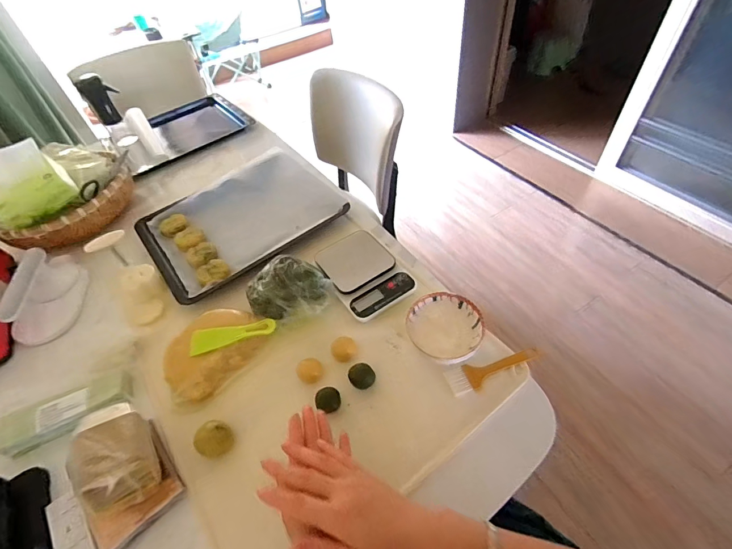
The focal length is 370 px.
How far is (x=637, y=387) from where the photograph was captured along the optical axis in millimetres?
1268

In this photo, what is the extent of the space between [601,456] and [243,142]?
142.3 cm

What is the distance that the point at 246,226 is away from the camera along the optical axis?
82.4 cm

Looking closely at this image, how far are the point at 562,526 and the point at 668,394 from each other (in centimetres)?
60.2

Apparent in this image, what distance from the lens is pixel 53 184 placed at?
2.414ft

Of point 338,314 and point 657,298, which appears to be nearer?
point 338,314

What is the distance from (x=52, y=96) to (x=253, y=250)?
147.6cm

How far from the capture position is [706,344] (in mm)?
1316

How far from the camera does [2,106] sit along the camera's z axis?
142.2cm

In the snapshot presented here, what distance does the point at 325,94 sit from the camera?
3.785 ft

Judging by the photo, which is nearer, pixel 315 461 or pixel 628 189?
pixel 315 461

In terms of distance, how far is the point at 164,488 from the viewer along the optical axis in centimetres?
48.8

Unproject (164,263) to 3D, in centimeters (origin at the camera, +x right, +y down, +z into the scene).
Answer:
(-40.5, -2.2, 74.6)

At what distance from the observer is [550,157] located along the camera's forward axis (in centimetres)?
204.9

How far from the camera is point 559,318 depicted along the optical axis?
4.702 ft

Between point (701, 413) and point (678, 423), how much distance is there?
3.48 inches

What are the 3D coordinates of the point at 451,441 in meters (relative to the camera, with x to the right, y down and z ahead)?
(0.122, 0.238, 0.528)

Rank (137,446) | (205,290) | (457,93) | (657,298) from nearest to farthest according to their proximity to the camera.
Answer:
(137,446) < (205,290) < (657,298) < (457,93)

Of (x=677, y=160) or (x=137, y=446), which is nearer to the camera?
(x=137, y=446)

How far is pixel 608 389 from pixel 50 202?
1.634 metres

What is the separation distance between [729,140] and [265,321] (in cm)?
197.0

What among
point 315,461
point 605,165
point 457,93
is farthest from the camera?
point 457,93

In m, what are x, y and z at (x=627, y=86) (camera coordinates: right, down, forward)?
(1.183, -0.850, 1.675)
